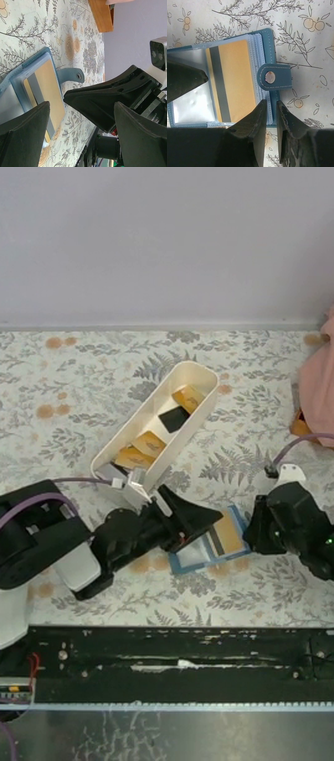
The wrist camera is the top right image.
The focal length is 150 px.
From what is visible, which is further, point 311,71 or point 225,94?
point 225,94

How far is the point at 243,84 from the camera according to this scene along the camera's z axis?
15.8 cm

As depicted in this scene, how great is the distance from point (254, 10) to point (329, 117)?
0.130 meters

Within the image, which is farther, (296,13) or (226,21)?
(226,21)

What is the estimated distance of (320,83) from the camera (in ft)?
0.439

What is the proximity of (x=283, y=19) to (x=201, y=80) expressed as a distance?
10.4 centimetres

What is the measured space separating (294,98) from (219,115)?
9.0 centimetres

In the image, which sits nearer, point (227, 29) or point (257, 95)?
point (257, 95)

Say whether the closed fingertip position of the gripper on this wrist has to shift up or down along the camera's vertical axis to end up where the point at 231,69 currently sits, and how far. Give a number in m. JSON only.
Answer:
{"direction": "up", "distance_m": 0.034}

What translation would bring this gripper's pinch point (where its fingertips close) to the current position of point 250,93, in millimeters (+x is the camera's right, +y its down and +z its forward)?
(-21, -9, 9)

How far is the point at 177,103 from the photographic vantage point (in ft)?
0.663

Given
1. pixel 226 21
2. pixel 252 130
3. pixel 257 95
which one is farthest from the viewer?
pixel 226 21

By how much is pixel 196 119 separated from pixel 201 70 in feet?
0.227

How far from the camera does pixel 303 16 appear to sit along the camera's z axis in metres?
0.133

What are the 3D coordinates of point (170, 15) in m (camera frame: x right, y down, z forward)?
(-0.103, -0.089, 0.213)

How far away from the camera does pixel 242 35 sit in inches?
6.04

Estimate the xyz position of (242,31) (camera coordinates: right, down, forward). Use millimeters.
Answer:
(-8, -56, 165)

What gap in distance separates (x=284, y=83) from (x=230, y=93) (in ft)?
0.215

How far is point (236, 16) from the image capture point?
167mm

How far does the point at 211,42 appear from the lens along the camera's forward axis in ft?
0.588

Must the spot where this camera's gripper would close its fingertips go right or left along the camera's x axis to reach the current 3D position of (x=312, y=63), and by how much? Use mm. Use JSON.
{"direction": "right", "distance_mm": 37}

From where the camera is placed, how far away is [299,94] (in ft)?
0.476

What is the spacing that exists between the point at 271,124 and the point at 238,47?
0.086 meters

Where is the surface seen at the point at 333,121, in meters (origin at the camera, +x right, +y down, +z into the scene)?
(0.079, 0.037, 0.133)

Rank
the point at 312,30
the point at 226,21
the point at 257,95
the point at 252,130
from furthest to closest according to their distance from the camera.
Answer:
the point at 226,21 → the point at 257,95 → the point at 312,30 → the point at 252,130

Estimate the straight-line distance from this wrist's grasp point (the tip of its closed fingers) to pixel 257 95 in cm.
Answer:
1.6

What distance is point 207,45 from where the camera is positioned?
0.177m
